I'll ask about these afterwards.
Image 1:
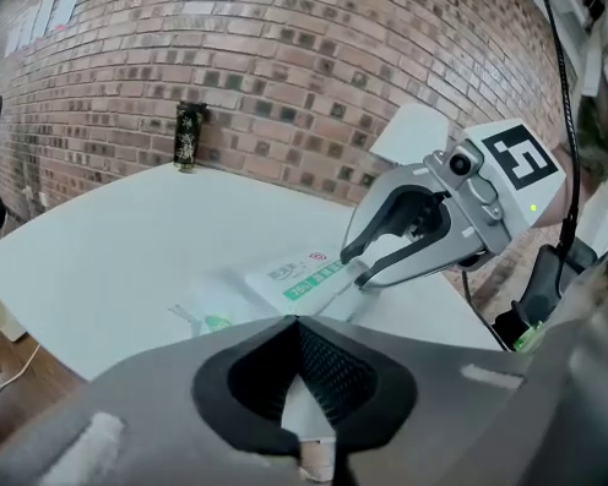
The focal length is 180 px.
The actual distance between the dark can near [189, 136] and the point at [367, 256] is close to 22.0 inches.
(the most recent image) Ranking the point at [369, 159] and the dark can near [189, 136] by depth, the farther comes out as the point at [369, 159].
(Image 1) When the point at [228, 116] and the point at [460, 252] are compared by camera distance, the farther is the point at [228, 116].
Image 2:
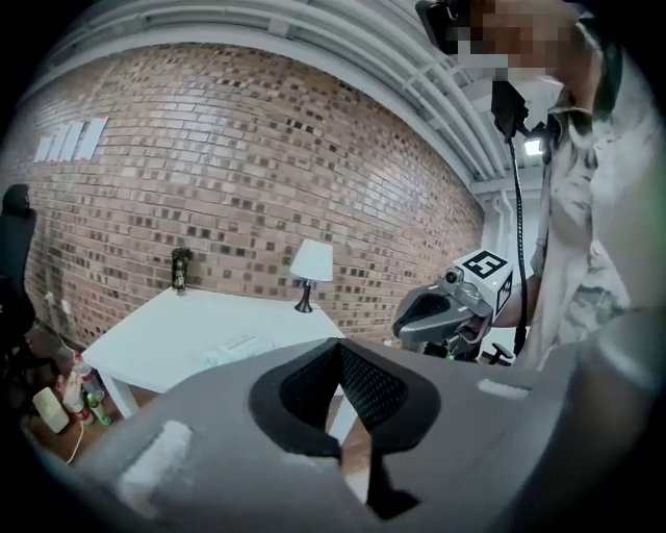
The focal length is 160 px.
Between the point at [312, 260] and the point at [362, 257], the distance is 16.8 inches.
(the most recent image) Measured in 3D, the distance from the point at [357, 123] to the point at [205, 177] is 39.4 inches.
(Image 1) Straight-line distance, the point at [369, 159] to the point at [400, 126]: 6.9 inches.
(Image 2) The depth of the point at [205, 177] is 22.8 inches.
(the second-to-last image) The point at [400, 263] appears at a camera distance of 4.9 inches.
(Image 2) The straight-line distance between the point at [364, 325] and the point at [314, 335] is 26.1 inches.
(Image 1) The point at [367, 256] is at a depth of 14.8 inches.
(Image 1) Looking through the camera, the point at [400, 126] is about 15.5 inches away.
